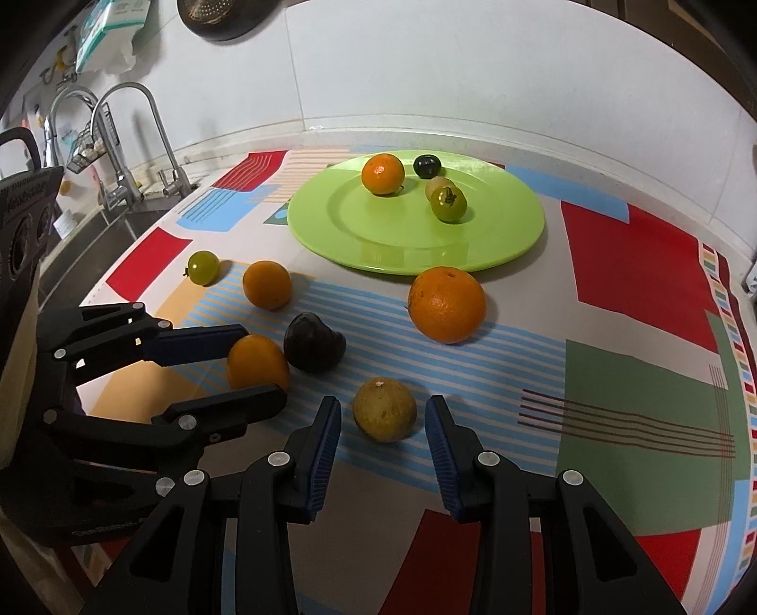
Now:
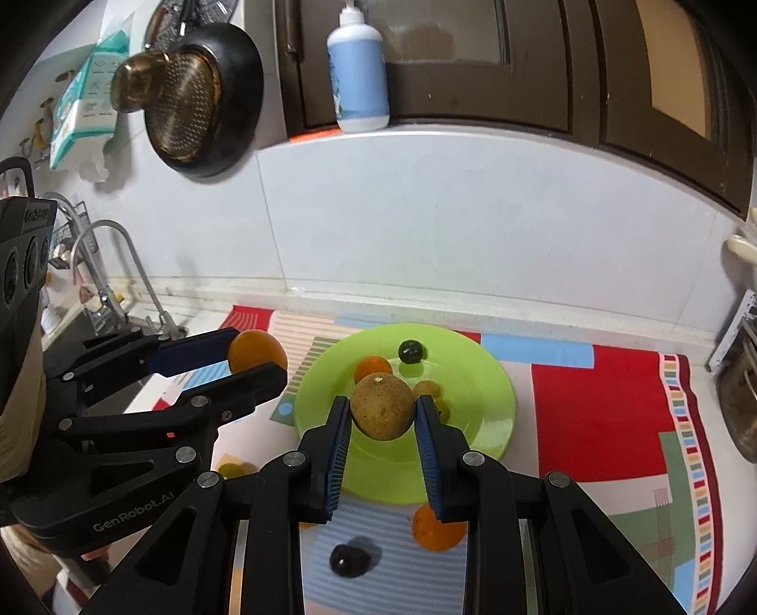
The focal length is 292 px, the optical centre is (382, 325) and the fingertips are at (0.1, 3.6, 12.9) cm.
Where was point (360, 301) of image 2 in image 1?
[378, 130]
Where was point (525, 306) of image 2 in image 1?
[552, 145]
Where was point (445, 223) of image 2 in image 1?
[465, 54]
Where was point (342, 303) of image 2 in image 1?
[360, 134]
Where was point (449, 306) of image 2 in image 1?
[471, 136]
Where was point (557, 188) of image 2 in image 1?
[574, 33]
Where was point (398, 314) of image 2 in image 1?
[418, 143]
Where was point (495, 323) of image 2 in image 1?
[520, 157]
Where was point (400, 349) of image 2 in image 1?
[415, 162]
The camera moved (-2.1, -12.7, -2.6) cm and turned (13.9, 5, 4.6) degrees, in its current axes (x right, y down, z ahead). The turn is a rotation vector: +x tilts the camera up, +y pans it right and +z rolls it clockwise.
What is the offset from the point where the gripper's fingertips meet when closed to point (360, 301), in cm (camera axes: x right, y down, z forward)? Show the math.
Same point in image 1: (378, 130)
Lens distortion: too large to triangulate
Depth by eye ≈ 37.5 cm
Right of the camera = (x - centre x) · depth / focal length = (360 - 382) · 37.5 / 292 = -2.8 cm
Down from the camera = (y - centre y) · depth / focal length = (301 - 325) · 37.5 / 292 = -3.1 cm
From the fingertips = (right, down, depth) - fingertips = (-2.8, -3.1, 37.5) - (0.1, 3.6, 12.9) = (-2.9, -6.7, 24.6) cm
Between the fingers? no
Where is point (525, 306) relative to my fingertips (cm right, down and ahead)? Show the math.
Same point in image 1: (552, 145)
Lens distortion: too large to triangulate
Depth by eye ≈ 32.6 cm
Right of the camera ≈ 17.5 cm
Down from the camera ≈ -2.3 cm
From the fingertips = (right, down, depth) - fingertips = (17.5, -2.3, 32.6) - (0.1, 3.6, 12.9) = (17.4, -5.9, 19.7) cm
Between the fingers? no
